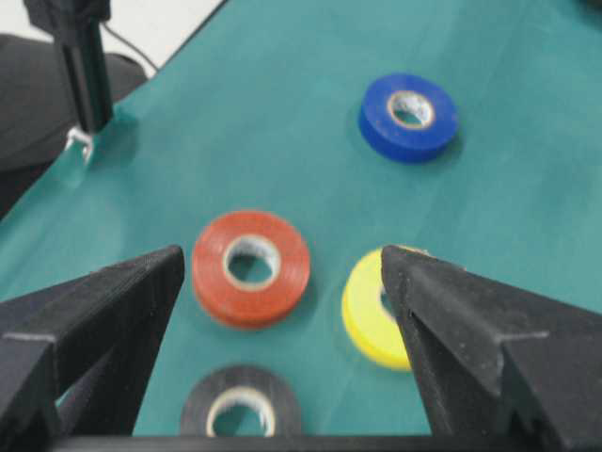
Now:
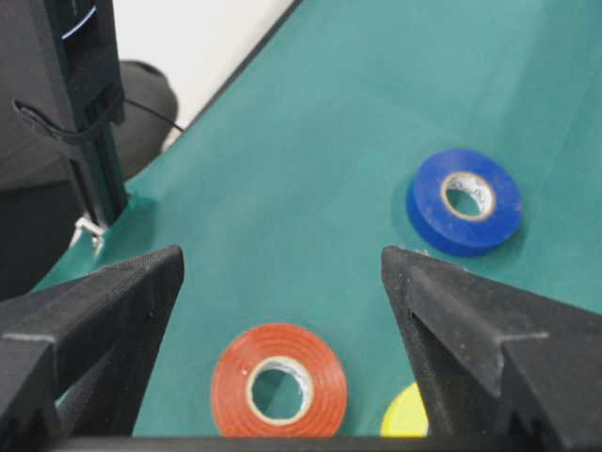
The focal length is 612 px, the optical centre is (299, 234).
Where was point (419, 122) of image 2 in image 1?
[368, 56]
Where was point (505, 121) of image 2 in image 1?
[443, 54]
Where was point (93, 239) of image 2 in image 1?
[83, 149]
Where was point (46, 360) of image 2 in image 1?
on the gripper
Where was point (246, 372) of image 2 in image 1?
[222, 249]
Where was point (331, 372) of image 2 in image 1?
[297, 250]
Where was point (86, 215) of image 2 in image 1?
[77, 124]
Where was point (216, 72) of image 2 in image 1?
[186, 17]
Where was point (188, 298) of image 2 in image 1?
[169, 198]
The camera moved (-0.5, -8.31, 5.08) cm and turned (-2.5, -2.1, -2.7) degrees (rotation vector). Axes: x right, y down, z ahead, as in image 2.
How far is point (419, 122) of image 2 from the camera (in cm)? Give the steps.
Match in image 1: (368, 56)
Lens distortion: small
Without the rotation = (368, 56) rotated by (2.5, 2.1, 2.7) degrees = (401, 30)
Disparity in y = 30 - 122 = -92 px
Pixels from centre = 30 - 234 = -204 px
Depth = (focal length * move down - pixels from centre * move ahead) / disparity = (612 * (-8.31) - (-204) * 5.08) / (-92) = (-5085.72 - (-1036.32)) / (-92) = -4049.4 / (-92) = 44.0 cm
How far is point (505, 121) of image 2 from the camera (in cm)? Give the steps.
Match in image 1: (443, 54)
Lens distortion: small
Without the rotation = (443, 54) rotated by (2.5, 2.1, 2.7) degrees = (478, 30)
Disparity in y = 30 - 121 = -91 px
Pixels from centre = 30 - 234 = -204 px
Depth = (focal length * move down - pixels from centre * move ahead) / disparity = (612 * (-8.31) - (-204) * 5.08) / (-91) = (-5085.72 - (-1036.32)) / (-91) = -4049.4 / (-91) = 44.5 cm
